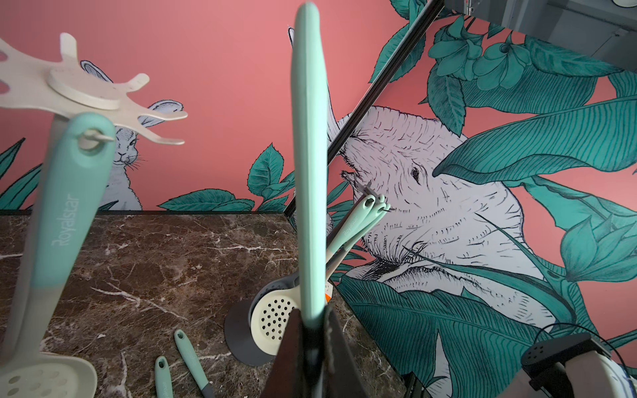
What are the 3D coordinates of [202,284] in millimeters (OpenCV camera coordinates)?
(-258, 200, 521)

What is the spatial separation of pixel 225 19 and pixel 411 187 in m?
0.701

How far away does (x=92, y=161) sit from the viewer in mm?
103

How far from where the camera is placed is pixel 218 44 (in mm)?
476

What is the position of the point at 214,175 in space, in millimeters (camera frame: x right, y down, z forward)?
(-301, -49, 685)

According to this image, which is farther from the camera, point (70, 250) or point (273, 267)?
point (273, 267)

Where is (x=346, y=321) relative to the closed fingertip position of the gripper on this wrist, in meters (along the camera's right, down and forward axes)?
(0.112, 0.347, 0.641)

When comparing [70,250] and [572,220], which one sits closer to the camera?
[70,250]

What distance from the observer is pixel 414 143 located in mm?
793

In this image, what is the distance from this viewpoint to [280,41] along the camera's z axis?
55.9cm

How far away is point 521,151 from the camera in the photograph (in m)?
0.626

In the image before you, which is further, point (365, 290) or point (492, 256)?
point (365, 290)

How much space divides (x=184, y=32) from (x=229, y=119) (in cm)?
20.3

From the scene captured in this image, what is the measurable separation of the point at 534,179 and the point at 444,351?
545 millimetres

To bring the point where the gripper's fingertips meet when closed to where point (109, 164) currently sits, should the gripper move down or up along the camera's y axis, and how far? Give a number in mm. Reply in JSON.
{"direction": "up", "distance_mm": 64}

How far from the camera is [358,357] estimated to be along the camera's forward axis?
0.652 metres

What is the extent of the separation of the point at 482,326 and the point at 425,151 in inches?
20.70

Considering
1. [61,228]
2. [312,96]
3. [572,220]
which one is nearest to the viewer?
[312,96]

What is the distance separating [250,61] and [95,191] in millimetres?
524

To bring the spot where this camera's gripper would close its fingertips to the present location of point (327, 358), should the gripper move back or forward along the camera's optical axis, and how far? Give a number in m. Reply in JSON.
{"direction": "back", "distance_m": 0.026}

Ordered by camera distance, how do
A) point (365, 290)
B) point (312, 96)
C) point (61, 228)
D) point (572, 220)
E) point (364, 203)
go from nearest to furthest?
point (312, 96) → point (61, 228) → point (364, 203) → point (572, 220) → point (365, 290)

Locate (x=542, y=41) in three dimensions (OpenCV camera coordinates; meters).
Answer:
(0.637, -0.393, 0.617)

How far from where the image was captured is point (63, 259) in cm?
12.6

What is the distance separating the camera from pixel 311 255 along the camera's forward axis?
2.85 inches

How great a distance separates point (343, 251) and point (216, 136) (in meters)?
0.445

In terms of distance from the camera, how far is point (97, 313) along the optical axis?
0.371m

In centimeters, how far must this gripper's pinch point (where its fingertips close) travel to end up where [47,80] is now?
15.5
